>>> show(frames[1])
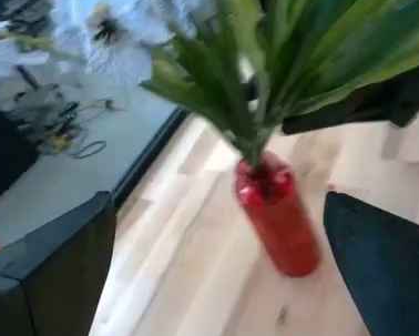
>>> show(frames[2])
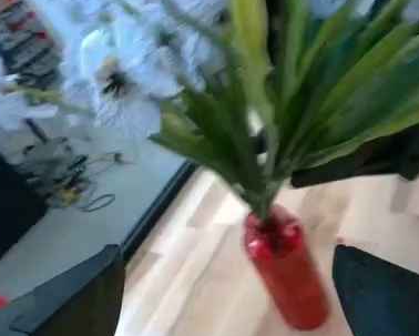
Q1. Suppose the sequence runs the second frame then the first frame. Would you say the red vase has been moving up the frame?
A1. Yes

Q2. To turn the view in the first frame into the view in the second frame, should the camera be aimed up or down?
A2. Up

